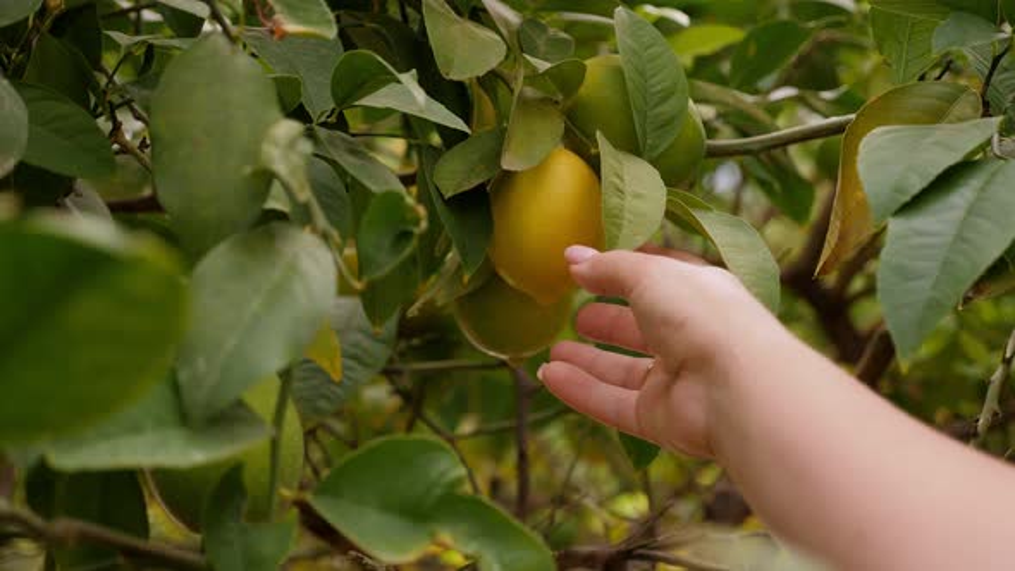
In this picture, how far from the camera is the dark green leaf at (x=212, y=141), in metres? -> Somewhere near 0.718 metres.
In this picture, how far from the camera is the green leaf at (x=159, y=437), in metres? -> Somewhere near 0.633 metres.
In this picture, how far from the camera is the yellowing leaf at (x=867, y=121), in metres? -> Somewhere near 0.912 metres.
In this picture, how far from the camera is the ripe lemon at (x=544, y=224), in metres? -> Somewhere near 0.890 metres.
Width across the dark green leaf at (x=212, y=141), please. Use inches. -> Best guess: 2.0 inches.
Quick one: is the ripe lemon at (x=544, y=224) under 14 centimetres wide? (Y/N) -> Y
